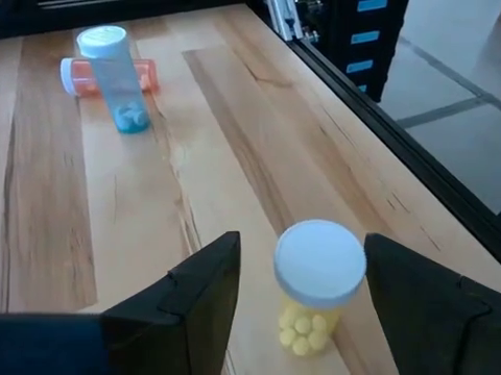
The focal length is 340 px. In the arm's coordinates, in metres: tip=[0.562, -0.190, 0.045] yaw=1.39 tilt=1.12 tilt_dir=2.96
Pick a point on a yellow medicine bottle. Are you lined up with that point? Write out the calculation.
Yellow medicine bottle: pixel (319, 273)
Spot straight below the gripper: (309, 249)
Error right in the image ≈ 0.002 m
Error up in the image ≈ -0.015 m
Image right, in the arm's axes = (cos(yaw), sin(yaw)) = (cos(1.39), sin(1.39)) = (0.180, 0.984)
Image up, in the arm's axes = (-sin(yaw), cos(yaw)) = (-0.984, 0.180)
Move = error right × image right + error up × image up = 0.002 × (0.180, 0.984) + (-0.015) × (-0.984, 0.180) = (0.015, -0.001) m
Goal = tip + move = (0.562, -0.190) + (0.015, -0.001) = (0.577, -0.191) m
Length of the move = √(0.015² + (-0.001)²) = 0.015 m
Lined up (within 0.02 m)? 0.015 < 0.02, so yes
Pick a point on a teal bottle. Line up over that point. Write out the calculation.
Teal bottle: pixel (109, 73)
Spot straight below the gripper: (309, 249)
Error right in the image ≈ -0.109 m
Error up in the image ≈ 0.121 m
Image right, in the arm's axes = (cos(yaw), sin(yaw)) = (cos(1.39), sin(1.39)) = (0.180, 0.984)
Image up, in the arm's axes = (-sin(yaw), cos(yaw)) = (-0.984, 0.180)
Move = error right × image right + error up × image up = -0.109 × (0.180, 0.984) + 0.121 × (-0.984, 0.180) = (-0.139, -0.085) m
Goal = tip + move = (0.562, -0.190) + (-0.139, -0.085) = (0.423, -0.275) m
Length of the move = √((-0.139)² + (-0.085)²) = 0.163 m
Lined up already (within 0.02 m)? 0.163 ≥ 0.02, so no
